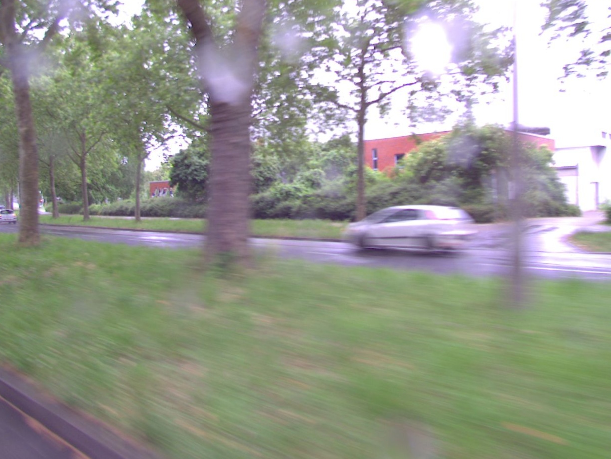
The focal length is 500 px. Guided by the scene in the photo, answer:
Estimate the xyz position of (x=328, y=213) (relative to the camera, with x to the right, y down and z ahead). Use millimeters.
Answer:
(1491, -1008, 31215)

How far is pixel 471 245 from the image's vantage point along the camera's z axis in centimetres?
1379

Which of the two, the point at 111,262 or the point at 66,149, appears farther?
the point at 66,149

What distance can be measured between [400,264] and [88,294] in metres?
9.62

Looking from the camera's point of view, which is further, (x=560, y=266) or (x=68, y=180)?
(x=68, y=180)

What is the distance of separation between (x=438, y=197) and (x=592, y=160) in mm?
27652

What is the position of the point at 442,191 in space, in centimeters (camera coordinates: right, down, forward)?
(900, -247, 3245)

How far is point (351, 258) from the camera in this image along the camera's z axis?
1759 centimetres

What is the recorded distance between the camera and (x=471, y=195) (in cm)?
2713

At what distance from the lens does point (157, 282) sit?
27.2 ft

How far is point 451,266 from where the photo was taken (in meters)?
14.2

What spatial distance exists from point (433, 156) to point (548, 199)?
764 cm

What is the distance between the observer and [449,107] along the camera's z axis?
22748 millimetres

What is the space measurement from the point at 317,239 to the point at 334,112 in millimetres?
5901

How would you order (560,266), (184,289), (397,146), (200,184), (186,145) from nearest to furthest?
(184,289), (560,266), (186,145), (397,146), (200,184)

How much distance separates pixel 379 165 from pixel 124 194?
5185 centimetres

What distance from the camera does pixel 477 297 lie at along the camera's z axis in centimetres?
745

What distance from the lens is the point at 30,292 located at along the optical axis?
7997 mm

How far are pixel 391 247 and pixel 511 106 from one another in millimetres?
11002

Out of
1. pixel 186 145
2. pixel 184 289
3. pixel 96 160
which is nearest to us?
pixel 184 289

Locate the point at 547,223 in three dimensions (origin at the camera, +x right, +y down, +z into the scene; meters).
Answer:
(14.24, -0.36, 28.92)

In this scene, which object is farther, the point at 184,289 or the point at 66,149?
the point at 66,149

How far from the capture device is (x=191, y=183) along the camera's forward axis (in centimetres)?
4413
